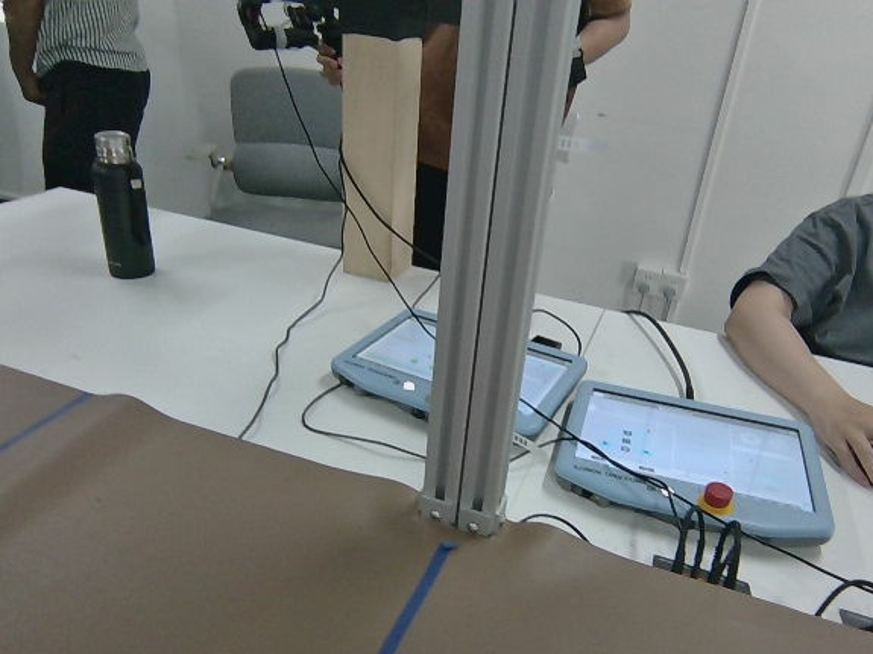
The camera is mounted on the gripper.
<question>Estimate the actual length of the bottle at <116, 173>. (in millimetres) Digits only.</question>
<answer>230</answer>
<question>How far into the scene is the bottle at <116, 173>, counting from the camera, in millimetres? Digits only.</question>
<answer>1057</answer>
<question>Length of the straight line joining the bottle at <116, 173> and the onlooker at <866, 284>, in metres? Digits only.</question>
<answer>1.188</answer>
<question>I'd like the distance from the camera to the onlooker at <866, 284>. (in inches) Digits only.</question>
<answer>44.8</answer>
